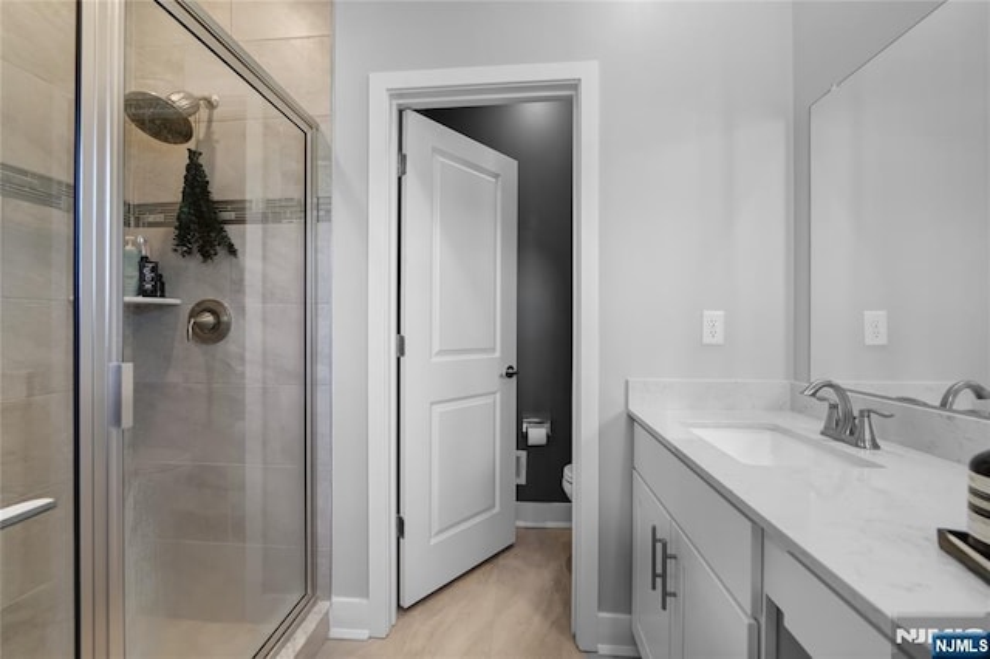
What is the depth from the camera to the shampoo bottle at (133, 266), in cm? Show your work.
Opposite edges: (131, 236), (131, 296)
Actual span across the line of sight ≈ 13.3 cm
Apparent span = 296 − 236 = 60 px
Focal length ≈ 460 px
Depth = focal length × actual span / apparent span = 460 × 13.3 / 60 = 102.0 cm
